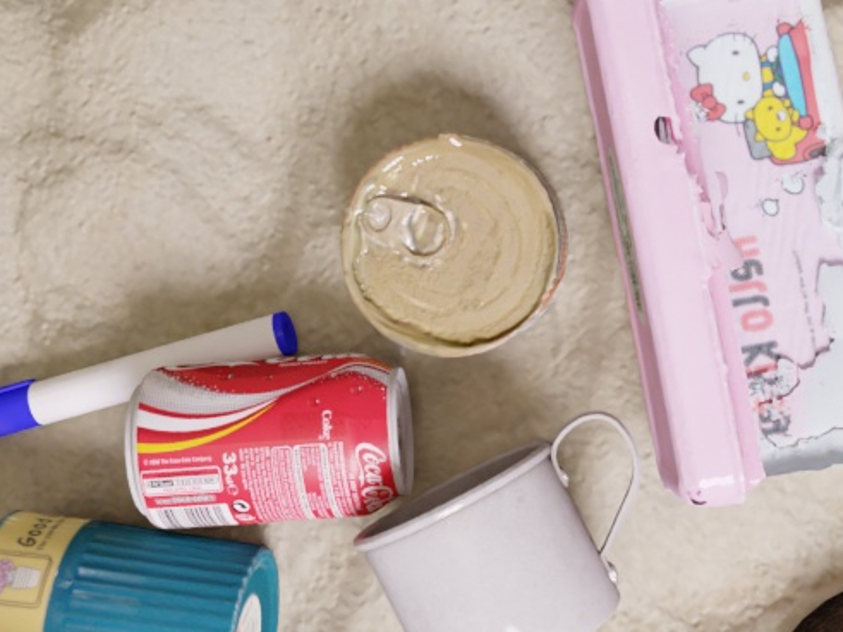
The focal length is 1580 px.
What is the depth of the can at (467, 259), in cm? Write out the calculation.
Opposite edges: (340, 245), (566, 245)
True size ≈ 8.9 cm
Size in the image = 566 − 340 = 226 px
Distance = focal length × true size ÷ size in the image = 1580 × 8.9 ÷ 226 = 62.2 cm
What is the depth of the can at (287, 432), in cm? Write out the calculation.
Opposite edges: (124, 452), (411, 430)
True size ≈ 11.3 cm
Size in the image = √((411 − 124)² + (452 − 430)²) = 288 px
Distance = focal length × true size ÷ size in the image = 1580 × 11.3 ÷ 288 = 62.0 cm
